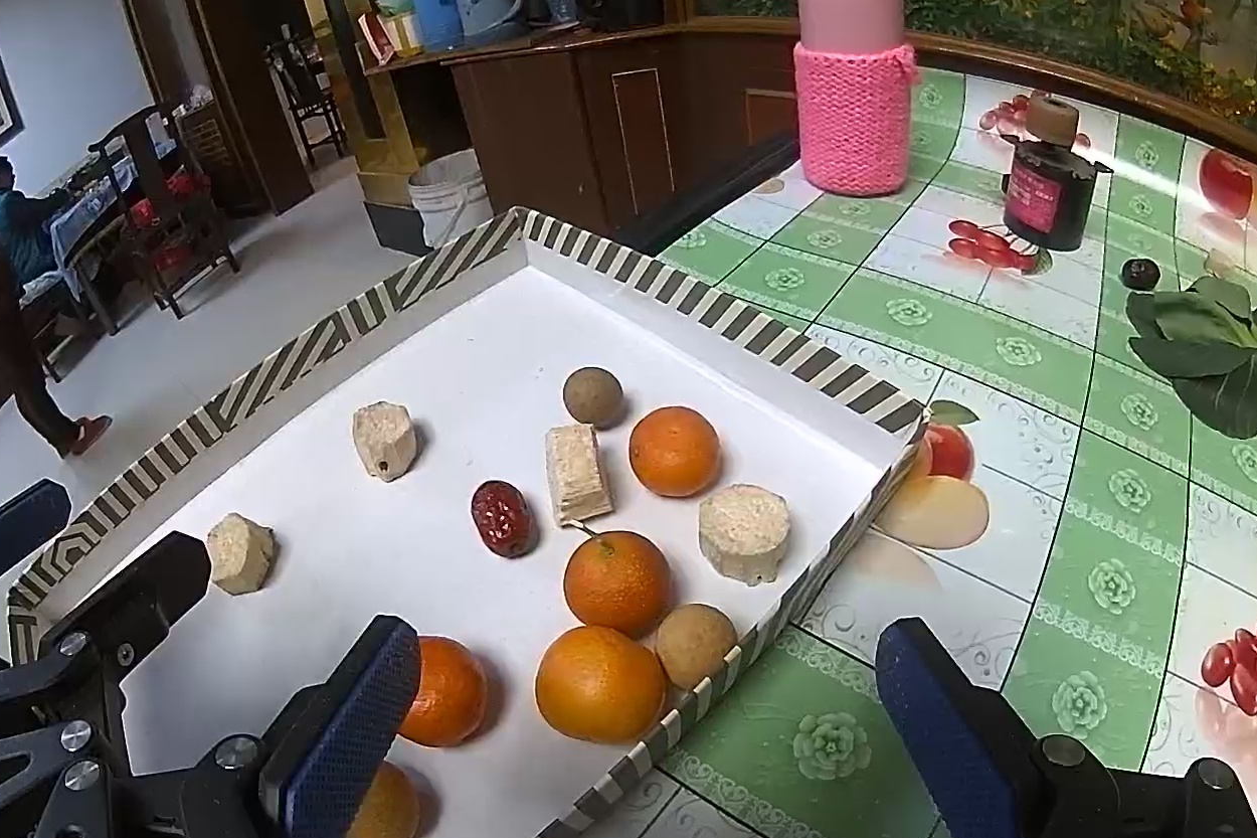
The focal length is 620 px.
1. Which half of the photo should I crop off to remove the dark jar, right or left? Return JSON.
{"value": "right"}
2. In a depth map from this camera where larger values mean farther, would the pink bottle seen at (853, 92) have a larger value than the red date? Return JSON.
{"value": "yes"}
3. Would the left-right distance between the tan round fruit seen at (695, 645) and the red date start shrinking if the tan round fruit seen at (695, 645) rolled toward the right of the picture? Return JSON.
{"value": "no"}
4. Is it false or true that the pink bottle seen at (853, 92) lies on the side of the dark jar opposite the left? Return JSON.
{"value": "false"}
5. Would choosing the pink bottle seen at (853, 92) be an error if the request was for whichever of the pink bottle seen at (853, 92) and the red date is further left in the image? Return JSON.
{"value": "yes"}
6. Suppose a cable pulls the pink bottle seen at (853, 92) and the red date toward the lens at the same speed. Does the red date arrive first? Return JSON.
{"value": "yes"}
